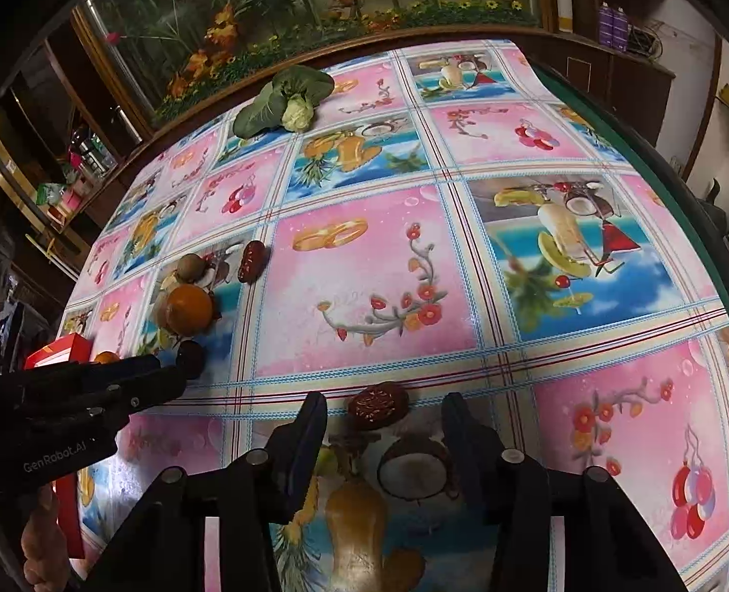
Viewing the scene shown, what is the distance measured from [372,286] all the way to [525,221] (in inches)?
4.22

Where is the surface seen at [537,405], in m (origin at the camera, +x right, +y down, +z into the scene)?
(0.078, 0.048, 0.114)

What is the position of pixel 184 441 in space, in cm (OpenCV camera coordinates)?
(-11.7, 9.0, 15.1)

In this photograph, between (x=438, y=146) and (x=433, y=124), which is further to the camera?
(x=433, y=124)

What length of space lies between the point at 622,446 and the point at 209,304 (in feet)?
0.830

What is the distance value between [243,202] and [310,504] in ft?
0.850

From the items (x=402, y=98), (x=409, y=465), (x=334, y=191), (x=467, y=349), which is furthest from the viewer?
(x=402, y=98)

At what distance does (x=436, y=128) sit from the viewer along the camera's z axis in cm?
25.6

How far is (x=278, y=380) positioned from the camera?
156 mm

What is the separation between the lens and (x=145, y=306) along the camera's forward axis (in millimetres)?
237

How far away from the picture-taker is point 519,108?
253 mm

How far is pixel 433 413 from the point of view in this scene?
4.97 inches

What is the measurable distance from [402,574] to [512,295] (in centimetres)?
14.8

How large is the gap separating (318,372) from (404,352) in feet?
0.151

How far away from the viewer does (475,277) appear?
0.517ft

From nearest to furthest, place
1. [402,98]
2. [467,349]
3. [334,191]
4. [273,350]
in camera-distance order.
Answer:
1. [467,349]
2. [273,350]
3. [334,191]
4. [402,98]

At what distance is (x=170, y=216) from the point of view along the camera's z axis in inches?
12.71

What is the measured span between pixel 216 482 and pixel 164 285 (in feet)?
0.781

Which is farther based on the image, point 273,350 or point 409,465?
point 273,350

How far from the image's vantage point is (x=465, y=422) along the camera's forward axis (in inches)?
3.50

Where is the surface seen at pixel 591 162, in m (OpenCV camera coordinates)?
(0.191, -0.121, 0.186)

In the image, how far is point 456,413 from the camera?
0.313 ft

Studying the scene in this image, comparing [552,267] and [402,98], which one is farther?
[402,98]
